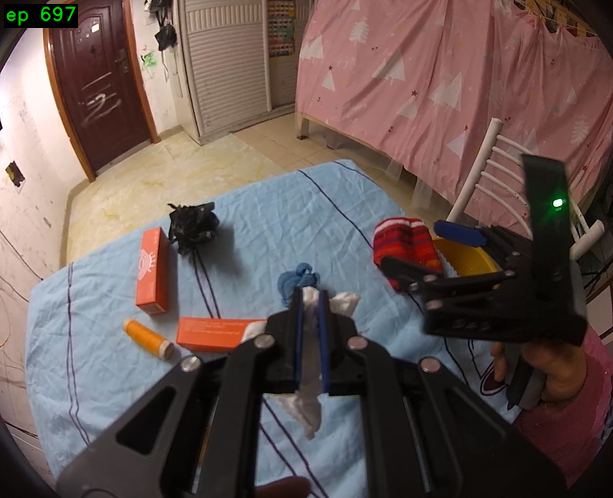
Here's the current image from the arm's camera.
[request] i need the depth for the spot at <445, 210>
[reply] 131.2 cm
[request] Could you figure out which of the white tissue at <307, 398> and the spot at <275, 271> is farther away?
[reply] the spot at <275, 271>
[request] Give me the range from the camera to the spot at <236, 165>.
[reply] 162.0 cm
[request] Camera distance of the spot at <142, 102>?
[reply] 155.4 cm
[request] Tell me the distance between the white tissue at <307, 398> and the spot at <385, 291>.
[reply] 14.0 cm
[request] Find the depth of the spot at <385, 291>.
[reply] 21.1 cm
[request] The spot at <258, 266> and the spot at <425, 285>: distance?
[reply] 15.1 cm
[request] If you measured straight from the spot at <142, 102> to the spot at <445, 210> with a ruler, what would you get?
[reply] 274.7 cm
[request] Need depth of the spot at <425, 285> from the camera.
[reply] 14.2 cm
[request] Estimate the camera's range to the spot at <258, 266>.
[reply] 22.5 cm
